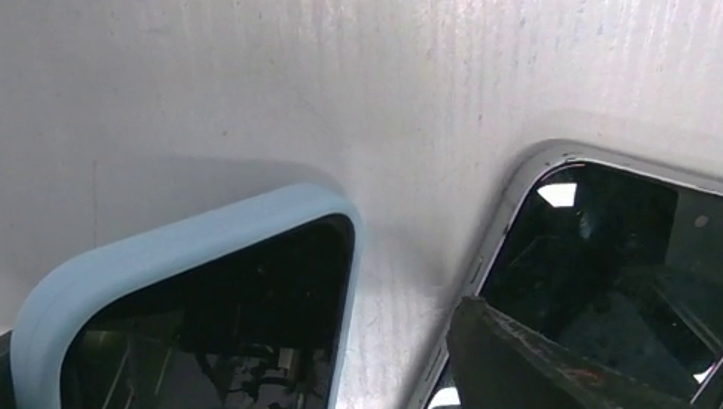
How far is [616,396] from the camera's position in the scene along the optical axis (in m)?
0.092

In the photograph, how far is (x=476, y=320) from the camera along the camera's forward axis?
134 mm

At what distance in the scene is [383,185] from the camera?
14.1 cm

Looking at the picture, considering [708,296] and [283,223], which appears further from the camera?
[708,296]

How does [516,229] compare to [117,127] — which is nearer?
[117,127]

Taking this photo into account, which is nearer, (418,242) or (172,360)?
(172,360)

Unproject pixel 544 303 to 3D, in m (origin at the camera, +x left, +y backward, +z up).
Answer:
(-0.042, -0.155, -0.023)

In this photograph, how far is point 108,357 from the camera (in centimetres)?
10.9

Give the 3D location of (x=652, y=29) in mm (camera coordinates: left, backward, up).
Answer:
(-58, -140, 36)

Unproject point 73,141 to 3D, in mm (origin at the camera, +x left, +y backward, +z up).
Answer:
(58, -122, 13)

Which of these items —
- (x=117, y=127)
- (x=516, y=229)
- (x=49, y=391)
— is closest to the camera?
(x=49, y=391)

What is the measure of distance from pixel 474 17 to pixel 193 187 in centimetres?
6.6

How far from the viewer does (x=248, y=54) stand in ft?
0.404

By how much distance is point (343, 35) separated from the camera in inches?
4.95

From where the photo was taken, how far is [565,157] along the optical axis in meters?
0.141

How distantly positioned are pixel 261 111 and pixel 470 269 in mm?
62

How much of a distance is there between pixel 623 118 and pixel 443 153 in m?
0.040

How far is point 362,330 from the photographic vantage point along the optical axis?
0.514 feet

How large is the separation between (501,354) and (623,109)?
0.206 ft

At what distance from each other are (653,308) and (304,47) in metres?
0.105

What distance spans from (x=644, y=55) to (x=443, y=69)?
0.141 ft

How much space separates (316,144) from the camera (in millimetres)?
134

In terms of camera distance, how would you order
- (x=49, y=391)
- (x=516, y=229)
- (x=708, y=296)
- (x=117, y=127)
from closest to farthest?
(x=49, y=391), (x=117, y=127), (x=516, y=229), (x=708, y=296)
